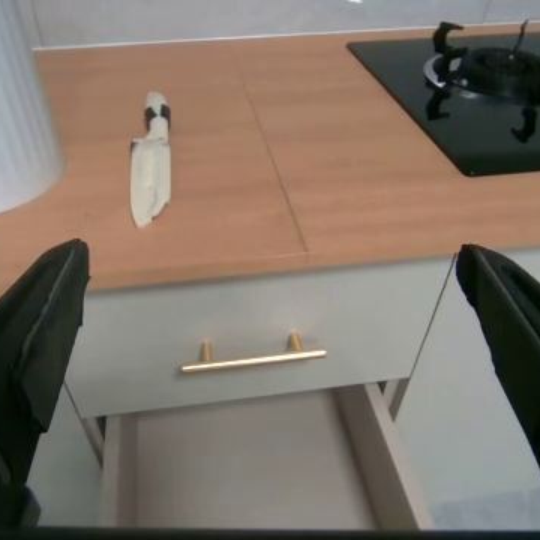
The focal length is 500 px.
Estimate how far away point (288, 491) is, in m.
0.562
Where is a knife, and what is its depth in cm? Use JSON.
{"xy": [147, 149], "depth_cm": 45.4}
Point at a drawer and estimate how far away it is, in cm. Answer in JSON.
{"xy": [281, 462], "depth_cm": 58.4}
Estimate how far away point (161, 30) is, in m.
0.702
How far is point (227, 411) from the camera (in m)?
0.632
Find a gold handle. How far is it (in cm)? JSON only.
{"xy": [297, 353], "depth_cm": 42.5}
